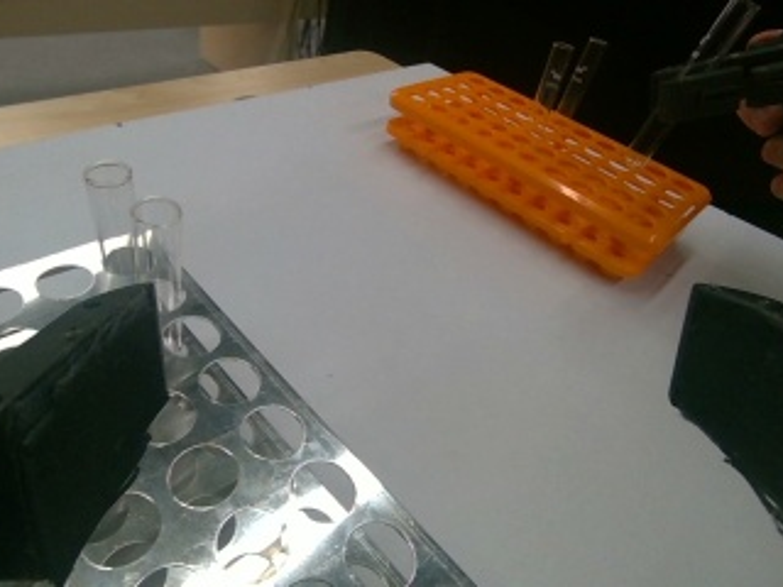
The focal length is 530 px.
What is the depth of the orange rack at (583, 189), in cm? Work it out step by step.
Actual size ≈ 23.9 cm
Edge pixels: (394, 91), (672, 240)
Apparent size = √((672 - 394)² + (240 - 91)²) = 315 px
Depth = focal length × actual size / apparent size = 530 × 23.9 / 315 = 40.2 cm
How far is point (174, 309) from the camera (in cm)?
18.7
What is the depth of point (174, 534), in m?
0.131
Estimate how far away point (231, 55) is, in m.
1.954
